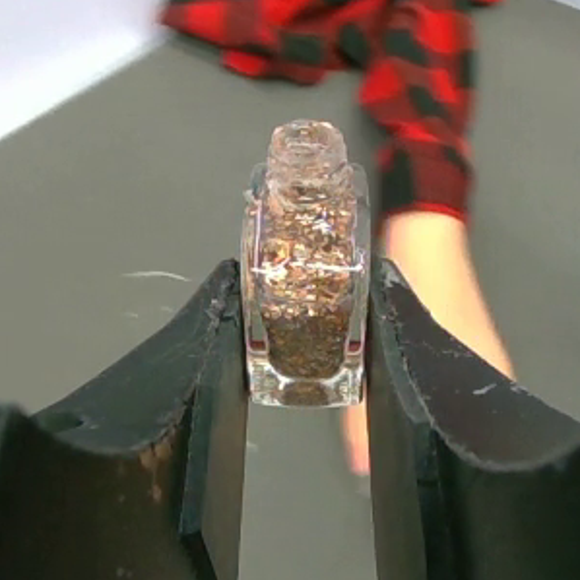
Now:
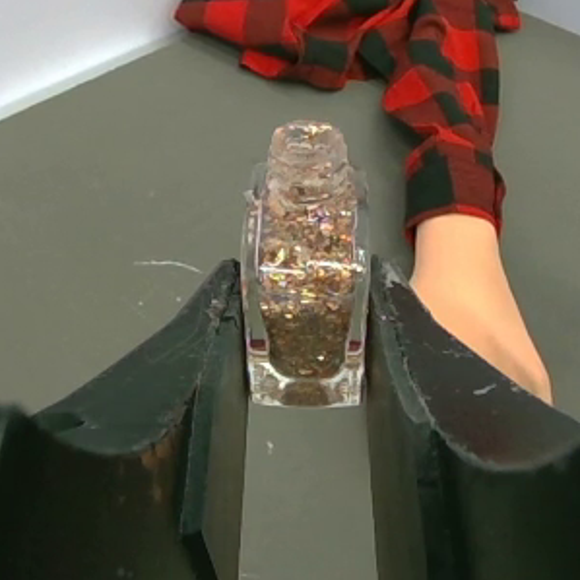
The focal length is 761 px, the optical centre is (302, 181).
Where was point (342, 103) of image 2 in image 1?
[321, 97]
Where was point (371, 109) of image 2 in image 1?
[349, 102]
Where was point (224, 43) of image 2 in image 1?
[207, 43]
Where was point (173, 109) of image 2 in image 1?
[160, 116]
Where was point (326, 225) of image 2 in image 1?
moved
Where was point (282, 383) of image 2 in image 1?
moved
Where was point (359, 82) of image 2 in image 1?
[340, 73]
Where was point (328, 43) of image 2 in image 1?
[305, 38]
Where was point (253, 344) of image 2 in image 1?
moved
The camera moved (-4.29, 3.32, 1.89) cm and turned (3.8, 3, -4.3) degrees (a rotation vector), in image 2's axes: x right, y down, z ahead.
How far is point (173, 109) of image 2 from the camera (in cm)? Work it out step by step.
Match in image 1: (160, 116)
Lens distortion: small
Without the rotation = (160, 116) rotated by (-3.8, -3, 4.3) degrees = (122, 154)
Shift in x = 122 - 173 = -51 px
Pixels from centre = 122 - 302 = -180 px
Depth = (focal length × move right - pixels from centre × move ahead) / shift = (761 × (-4.29) - (-180) × 1.89) / (-51) = (-3264.69 - (-340.2)) / (-51) = -2924.49 / (-51) = 57.3 cm
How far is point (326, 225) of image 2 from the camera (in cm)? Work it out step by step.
Match in image 1: it moved, so can't triangulate
Estimated depth ≈ 11.7 cm
